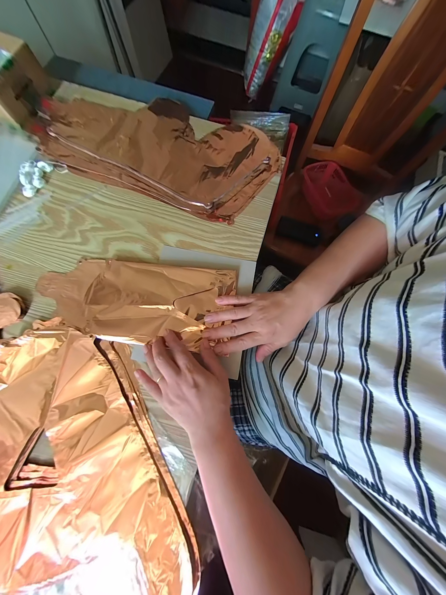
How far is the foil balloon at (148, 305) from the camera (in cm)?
31.4
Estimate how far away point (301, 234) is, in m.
0.699
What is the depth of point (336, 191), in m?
0.729
